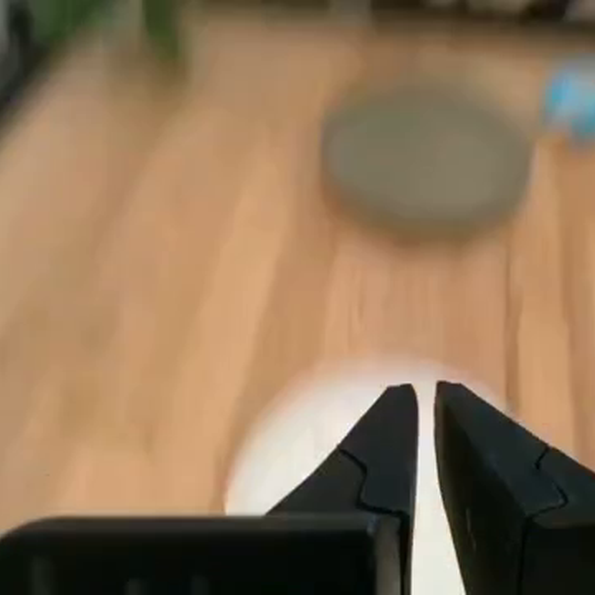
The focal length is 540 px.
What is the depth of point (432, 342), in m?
0.40
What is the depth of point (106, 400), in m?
0.37
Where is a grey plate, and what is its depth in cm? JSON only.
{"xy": [425, 157], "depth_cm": 49.7}
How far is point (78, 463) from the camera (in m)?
0.34
